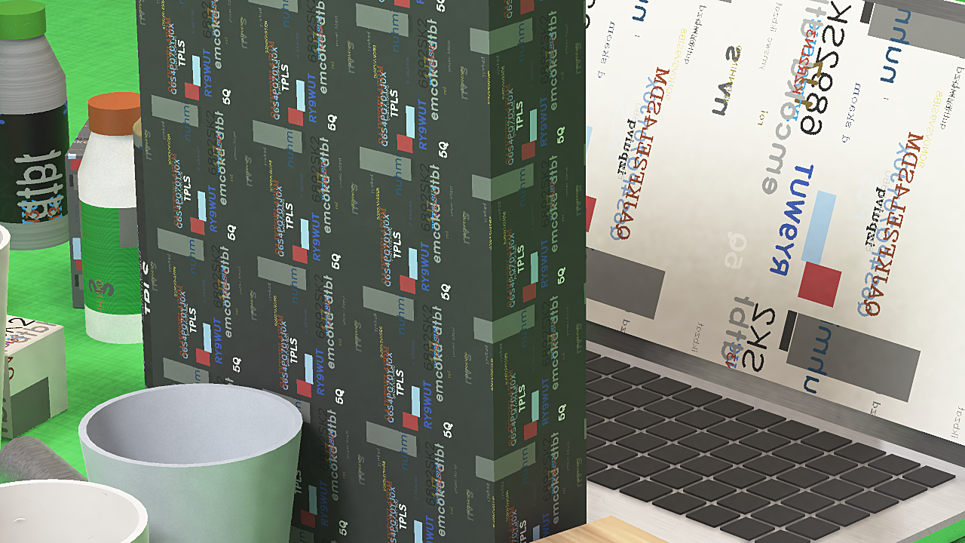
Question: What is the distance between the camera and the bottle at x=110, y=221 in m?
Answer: 1.65m.

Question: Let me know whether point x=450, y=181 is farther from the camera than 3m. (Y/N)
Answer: N.

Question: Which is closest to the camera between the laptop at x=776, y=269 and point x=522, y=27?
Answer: Point x=522, y=27.

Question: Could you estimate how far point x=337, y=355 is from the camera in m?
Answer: 1.32m.

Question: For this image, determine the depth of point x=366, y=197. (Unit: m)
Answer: 1.29m.

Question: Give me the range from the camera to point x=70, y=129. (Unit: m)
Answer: 2.00m.

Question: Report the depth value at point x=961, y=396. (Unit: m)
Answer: 1.48m.

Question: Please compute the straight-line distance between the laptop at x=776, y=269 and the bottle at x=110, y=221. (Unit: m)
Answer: 0.32m.

